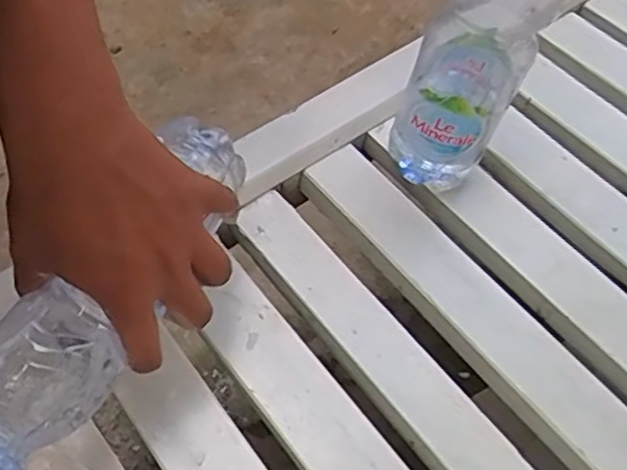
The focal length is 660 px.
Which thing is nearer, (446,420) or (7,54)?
(7,54)

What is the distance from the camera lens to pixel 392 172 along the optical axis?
1.725 feet

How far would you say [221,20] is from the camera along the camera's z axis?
3.804ft

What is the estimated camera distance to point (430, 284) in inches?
18.41

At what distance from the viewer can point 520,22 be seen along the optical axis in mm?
431

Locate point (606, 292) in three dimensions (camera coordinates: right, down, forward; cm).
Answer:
(19.7, 3.9, 48.7)

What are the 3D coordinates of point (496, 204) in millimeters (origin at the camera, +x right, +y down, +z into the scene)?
(133, -24, 515)

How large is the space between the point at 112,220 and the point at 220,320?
16.4 cm

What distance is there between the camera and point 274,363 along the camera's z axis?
0.423m

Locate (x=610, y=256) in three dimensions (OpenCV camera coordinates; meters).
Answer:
(0.206, 0.015, 0.502)

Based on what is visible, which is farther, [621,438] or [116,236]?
[621,438]

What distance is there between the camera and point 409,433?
42.1 centimetres

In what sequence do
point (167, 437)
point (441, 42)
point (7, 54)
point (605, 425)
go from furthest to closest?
point (441, 42) > point (605, 425) > point (167, 437) > point (7, 54)

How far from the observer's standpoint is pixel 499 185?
52.8cm

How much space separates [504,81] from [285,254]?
0.193 meters

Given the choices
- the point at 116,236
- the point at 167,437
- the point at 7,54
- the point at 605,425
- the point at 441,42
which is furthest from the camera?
the point at 441,42

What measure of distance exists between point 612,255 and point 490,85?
14.9 cm

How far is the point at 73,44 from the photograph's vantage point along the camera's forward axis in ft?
0.865

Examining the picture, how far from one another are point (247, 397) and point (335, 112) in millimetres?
235

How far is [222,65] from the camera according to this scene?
1.096 meters

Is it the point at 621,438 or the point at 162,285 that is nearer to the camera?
the point at 162,285

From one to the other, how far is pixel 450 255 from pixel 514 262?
0.147 feet

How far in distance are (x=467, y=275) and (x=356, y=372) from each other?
0.107 m
